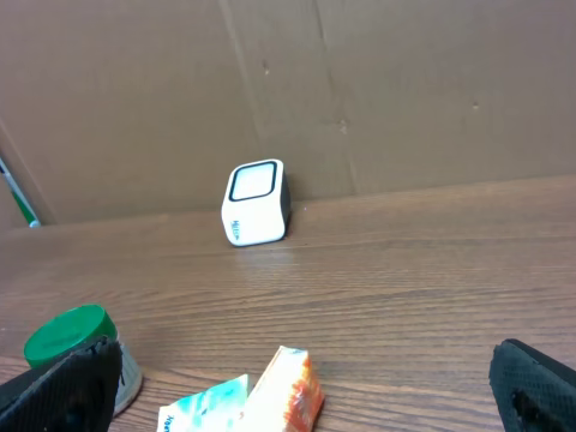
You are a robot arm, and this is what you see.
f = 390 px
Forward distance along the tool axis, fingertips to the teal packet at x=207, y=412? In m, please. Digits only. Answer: 0.124
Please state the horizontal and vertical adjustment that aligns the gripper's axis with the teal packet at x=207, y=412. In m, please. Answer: 0.074 to the left / 0.176 down
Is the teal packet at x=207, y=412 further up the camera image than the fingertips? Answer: no
